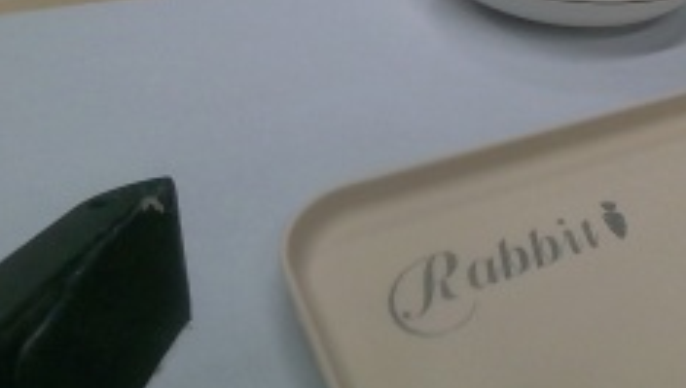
[request] Between the point at <477, 386> and the point at <591, 194>, how much farther out is the latter? Tell me briefly.
[reply] About 5.9cm further away.
[request] From the camera's point of view, is the point at <54, 176> or the point at <77, 13> farther away? Answer in a sentence.
[reply] The farther one is the point at <77, 13>.
[request] What is the direct line distance between the point at <591, 194> and the point at <112, 354>? Answer in a sentence.
[reply] I get 21.3cm.
[request] From where this photo was taken, how far away is the point at <185, 86>? Answer in a sentence.
[reply] It's 32.8cm away.
